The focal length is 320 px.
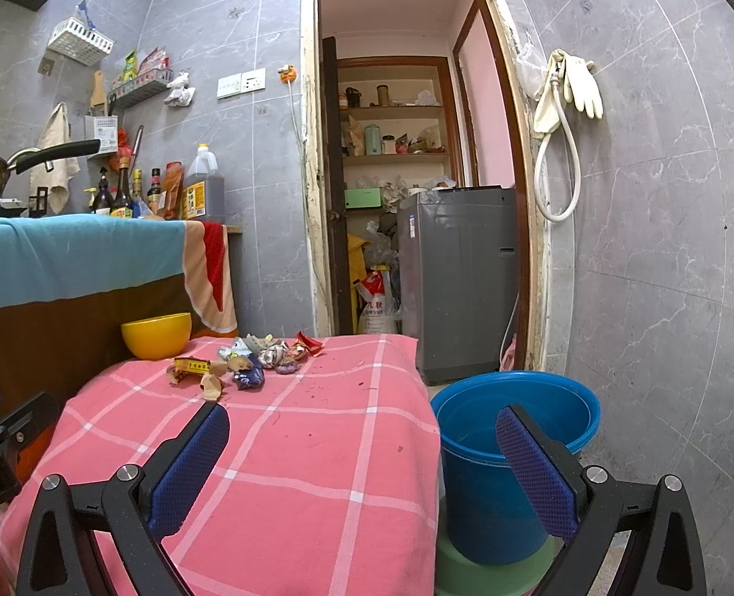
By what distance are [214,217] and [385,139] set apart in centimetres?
163.0

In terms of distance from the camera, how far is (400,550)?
15.0cm

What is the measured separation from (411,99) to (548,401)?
2.169 meters

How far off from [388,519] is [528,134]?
1.039 meters

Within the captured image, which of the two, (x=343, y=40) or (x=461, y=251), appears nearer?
(x=461, y=251)

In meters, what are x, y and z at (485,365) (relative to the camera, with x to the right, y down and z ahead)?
(0.517, 0.289, 1.303)

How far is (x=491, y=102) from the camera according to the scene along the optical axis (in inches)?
52.94

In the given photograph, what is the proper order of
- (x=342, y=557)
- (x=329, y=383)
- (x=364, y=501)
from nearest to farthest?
(x=342, y=557)
(x=364, y=501)
(x=329, y=383)

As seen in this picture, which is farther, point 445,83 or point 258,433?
point 445,83

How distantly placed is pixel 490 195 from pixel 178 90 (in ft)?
4.004

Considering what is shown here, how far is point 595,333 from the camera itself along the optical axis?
741 mm

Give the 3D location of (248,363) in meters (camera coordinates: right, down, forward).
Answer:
(-0.150, 0.082, 0.380)

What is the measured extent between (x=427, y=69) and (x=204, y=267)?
2.116 m

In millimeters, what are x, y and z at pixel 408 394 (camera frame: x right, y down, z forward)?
(42, 98, 311)

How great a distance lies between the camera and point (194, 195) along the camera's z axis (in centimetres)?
69.5

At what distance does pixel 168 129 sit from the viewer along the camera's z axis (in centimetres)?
80.3

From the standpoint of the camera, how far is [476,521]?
0.341 metres

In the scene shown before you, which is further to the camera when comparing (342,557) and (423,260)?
(423,260)

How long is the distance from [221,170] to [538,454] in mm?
996

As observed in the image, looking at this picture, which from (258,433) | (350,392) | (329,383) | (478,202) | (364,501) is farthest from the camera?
(478,202)

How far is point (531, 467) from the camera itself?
2.98 inches

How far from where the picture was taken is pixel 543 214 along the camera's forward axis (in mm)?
748

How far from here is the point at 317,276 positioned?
0.896m
